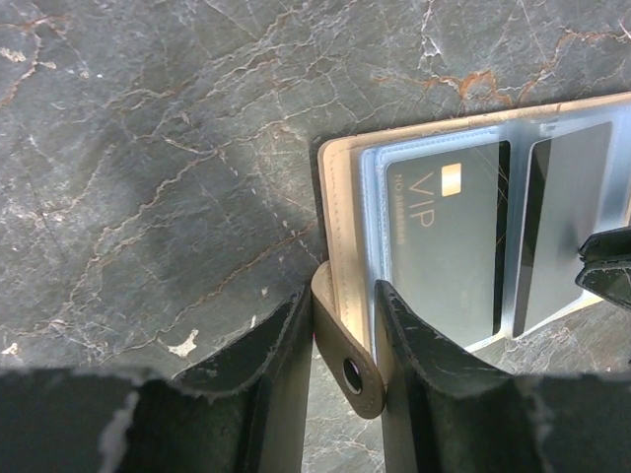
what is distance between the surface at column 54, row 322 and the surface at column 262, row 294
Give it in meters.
Around 0.061m
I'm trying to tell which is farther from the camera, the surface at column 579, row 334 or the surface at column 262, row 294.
The surface at column 579, row 334
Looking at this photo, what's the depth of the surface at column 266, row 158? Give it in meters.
Around 0.134m
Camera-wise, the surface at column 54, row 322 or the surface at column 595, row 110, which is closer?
The surface at column 54, row 322
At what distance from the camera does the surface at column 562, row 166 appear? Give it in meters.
Around 0.174m
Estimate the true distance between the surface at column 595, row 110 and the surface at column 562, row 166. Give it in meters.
Around 0.028m
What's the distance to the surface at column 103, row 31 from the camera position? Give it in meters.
Around 0.110m
